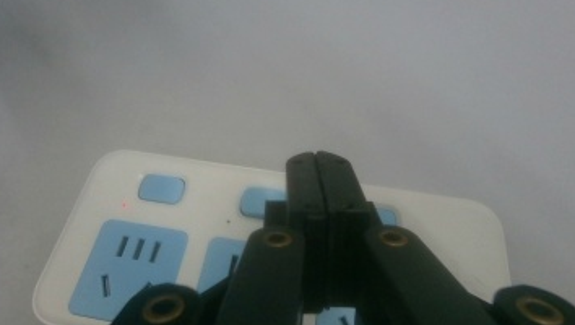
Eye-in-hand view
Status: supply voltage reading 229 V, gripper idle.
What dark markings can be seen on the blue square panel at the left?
Narrow slots

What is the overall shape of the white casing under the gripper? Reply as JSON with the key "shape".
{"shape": "rounded rectangle"}

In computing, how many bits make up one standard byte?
Eight bits

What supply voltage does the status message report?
229 V

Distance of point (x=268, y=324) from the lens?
5.0 centimetres

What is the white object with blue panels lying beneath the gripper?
A power strip

